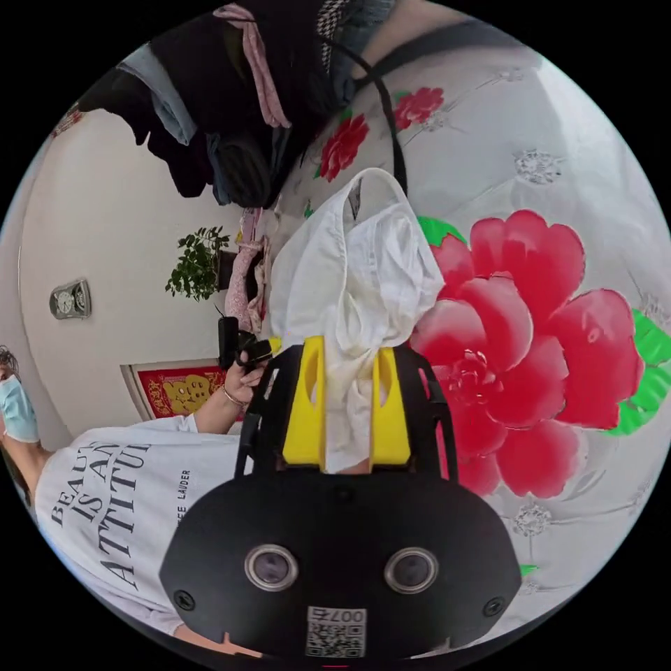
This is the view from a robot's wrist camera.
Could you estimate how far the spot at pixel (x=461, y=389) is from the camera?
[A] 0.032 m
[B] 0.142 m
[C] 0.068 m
B

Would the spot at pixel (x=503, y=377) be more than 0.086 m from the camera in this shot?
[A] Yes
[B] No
A

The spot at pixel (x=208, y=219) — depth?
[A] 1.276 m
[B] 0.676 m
A

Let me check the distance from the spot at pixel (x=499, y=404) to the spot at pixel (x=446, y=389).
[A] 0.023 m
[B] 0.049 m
B

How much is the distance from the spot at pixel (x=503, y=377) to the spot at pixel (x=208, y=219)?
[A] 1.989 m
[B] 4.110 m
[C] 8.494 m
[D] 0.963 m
A

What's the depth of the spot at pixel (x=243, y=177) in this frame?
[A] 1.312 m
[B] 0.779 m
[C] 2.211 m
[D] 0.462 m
D

